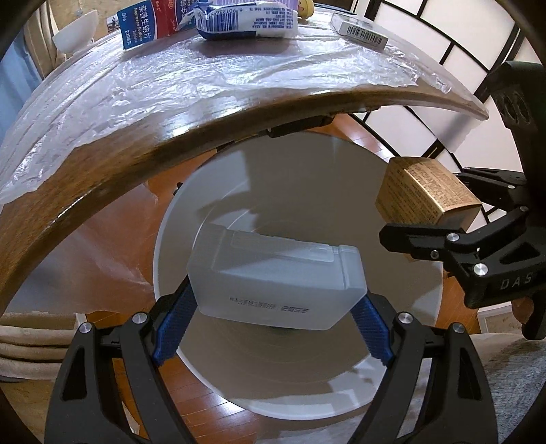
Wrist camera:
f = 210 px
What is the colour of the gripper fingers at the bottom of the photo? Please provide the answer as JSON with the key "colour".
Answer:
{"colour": "black"}
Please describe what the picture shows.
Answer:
A black gripper holds a translucent whitish object above a round white open container on a reddish-brown floor, beside a plastic-covered table with several items on it, while another black device with a brown box-like object is visible on the right.
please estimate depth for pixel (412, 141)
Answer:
roughly 95.7 cm
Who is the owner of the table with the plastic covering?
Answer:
The photo cannot show this.
